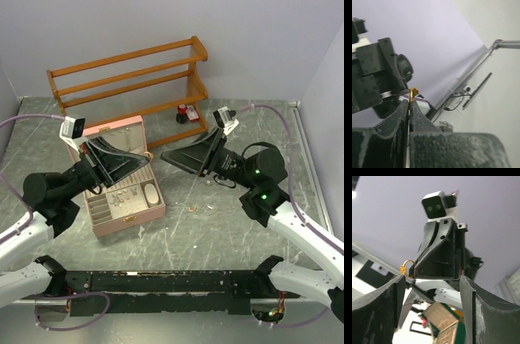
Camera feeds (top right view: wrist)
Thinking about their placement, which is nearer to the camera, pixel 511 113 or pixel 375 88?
pixel 375 88

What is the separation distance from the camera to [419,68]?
30.59 inches

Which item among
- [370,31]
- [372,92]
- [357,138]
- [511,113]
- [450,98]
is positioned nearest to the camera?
[357,138]

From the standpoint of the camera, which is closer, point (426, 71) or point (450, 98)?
point (426, 71)

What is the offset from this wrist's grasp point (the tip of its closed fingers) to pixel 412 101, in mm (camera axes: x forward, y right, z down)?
(-14, 4, -3)

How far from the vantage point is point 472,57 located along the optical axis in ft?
2.883

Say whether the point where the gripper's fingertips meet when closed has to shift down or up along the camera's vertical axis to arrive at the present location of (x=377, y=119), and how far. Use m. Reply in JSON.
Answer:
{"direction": "down", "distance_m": 0.173}

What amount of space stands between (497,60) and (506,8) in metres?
0.336

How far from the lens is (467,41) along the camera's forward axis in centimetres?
83.9

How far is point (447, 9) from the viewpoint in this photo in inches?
29.70

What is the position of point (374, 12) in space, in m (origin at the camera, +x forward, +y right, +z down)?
(0.636, -0.269, -0.315)

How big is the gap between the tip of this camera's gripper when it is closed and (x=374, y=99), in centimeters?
10.6

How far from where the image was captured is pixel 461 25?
804 millimetres

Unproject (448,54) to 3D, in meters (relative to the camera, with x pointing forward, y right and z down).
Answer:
(0.819, 0.065, -0.159)

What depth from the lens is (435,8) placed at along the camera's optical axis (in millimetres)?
731

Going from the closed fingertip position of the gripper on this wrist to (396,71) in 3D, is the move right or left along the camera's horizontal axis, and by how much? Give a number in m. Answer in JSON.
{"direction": "left", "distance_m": 0.027}

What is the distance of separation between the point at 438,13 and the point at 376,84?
62.3 cm

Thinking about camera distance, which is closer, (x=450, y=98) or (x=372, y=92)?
(x=372, y=92)

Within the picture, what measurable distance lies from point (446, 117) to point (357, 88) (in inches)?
34.46

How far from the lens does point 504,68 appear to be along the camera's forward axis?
1.169 m

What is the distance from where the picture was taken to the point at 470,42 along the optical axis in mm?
850

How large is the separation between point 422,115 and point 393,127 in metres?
0.026

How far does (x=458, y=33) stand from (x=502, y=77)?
0.570 metres

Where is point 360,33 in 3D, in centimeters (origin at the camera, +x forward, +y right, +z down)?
(25.0, -13.3, -9.0)

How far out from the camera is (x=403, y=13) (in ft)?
2.234

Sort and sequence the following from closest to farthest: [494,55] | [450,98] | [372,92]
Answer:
[372,92], [450,98], [494,55]

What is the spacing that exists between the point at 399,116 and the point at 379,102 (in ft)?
0.484
